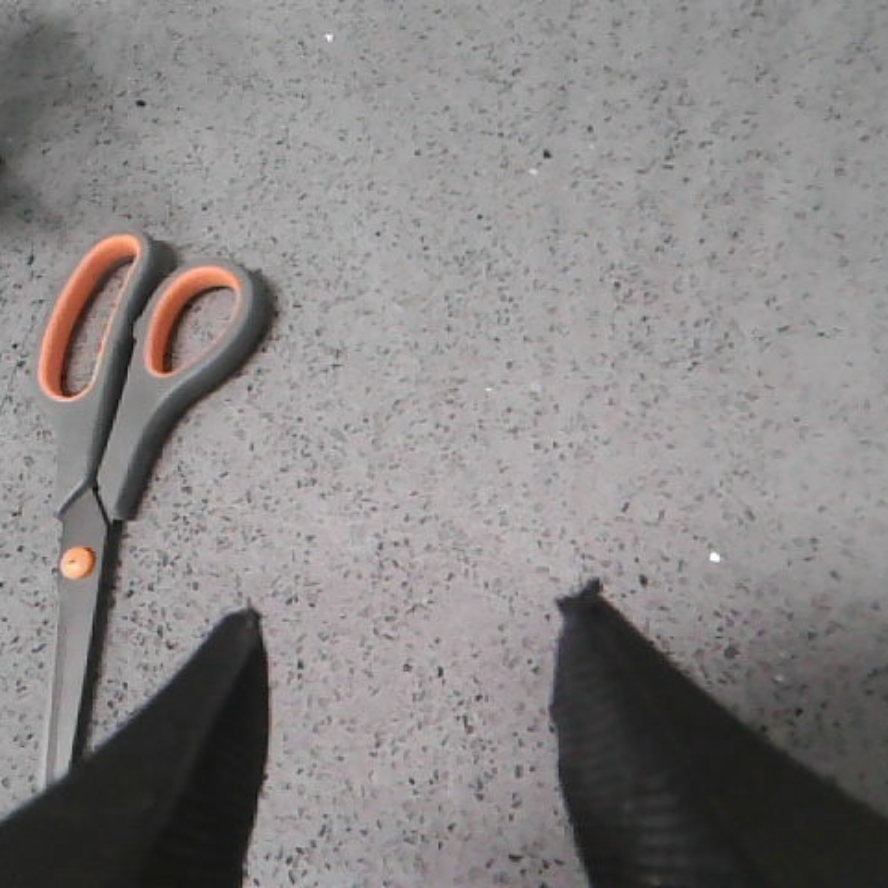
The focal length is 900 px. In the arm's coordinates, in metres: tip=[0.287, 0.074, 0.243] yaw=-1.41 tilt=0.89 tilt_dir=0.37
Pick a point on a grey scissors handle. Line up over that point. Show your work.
Grey scissors handle: pixel (160, 393)
Spot straight below the gripper: (550, 792)
Gap right in the image ≈ -0.111 m
Gap up in the image ≈ 0.123 m
Image right, in the arm's axes = (cos(yaw), sin(yaw)) = (cos(-1.41), sin(-1.41)) = (0.160, -0.987)
Image up, in the arm's axes = (-sin(yaw), cos(yaw)) = (0.987, 0.160)
Move = gap right × image right + gap up × image up = -0.111 × (0.160, -0.987) + 0.123 × (0.987, 0.160) = (0.104, 0.129) m
Goal = tip + move = (0.287, 0.074) + (0.104, 0.129) = (0.391, 0.203) m
Length of the move = √(0.104² + 0.129²) = 0.166 m
Lined up before the move (within 0.02 m)? 0.166 ≥ 0.02, so no
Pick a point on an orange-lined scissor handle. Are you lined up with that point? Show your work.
Orange-lined scissor handle: pixel (115, 250)
Spot straight below the gripper: (550, 792)
Gap right in the image ≈ -0.133 m
Gap up in the image ≈ 0.186 m
Image right, in the arm's axes = (cos(yaw), sin(yaw)) = (cos(-1.41), sin(-1.41)) = (0.160, -0.987)
Image up, in the arm's axes = (-sin(yaw), cos(yaw)) = (0.987, 0.160)
Move = gap right × image right + gap up × image up = -0.133 × (0.160, -0.987) + 0.186 × (0.987, 0.160) = (0.162, 0.161) m
Goal = tip + move = (0.287, 0.074) + (0.162, 0.161) = (0.449, 0.235) m
Length of the move = √(0.162² + 0.161²) = 0.228 m
Lined up (within 0.02 m)? 0.228 ≥ 0.02, so no
